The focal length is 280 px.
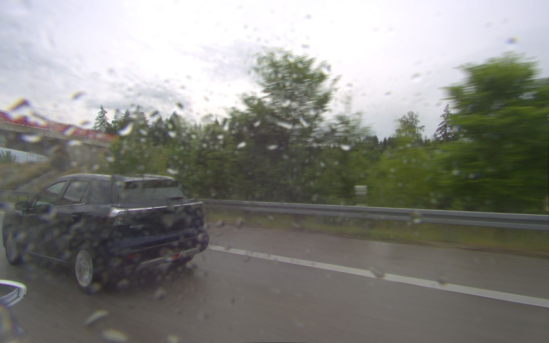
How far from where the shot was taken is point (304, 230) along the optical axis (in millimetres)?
8763

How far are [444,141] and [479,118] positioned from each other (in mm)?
1866

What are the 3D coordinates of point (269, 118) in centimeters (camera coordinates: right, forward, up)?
(-26, 1298, 259)

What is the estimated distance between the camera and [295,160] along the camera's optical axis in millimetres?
11275

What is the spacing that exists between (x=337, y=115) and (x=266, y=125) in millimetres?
3053

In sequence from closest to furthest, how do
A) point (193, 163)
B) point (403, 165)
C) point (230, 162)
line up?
point (403, 165)
point (230, 162)
point (193, 163)

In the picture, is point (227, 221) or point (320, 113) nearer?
point (227, 221)

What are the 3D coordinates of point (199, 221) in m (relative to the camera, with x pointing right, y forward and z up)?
(-0.76, 2.85, -0.43)

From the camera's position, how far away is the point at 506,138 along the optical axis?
7.86 m

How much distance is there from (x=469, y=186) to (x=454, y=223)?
2981 mm

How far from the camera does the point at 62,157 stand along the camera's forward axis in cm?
3437

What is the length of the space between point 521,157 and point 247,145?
9.00 m

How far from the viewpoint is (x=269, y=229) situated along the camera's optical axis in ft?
28.9

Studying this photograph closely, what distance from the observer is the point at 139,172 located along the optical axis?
19645 mm

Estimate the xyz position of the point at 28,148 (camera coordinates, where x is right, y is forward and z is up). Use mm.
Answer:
(-27407, 31209, 2989)

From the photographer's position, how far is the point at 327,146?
12180 millimetres

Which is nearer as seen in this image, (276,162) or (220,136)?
(276,162)

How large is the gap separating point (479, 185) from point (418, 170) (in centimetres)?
191

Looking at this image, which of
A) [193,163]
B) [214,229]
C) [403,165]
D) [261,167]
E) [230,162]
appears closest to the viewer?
[214,229]

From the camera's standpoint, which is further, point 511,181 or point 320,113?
point 320,113

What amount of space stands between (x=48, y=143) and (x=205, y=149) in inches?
1128

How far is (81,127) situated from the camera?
33.7 m

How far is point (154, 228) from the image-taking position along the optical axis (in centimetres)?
289
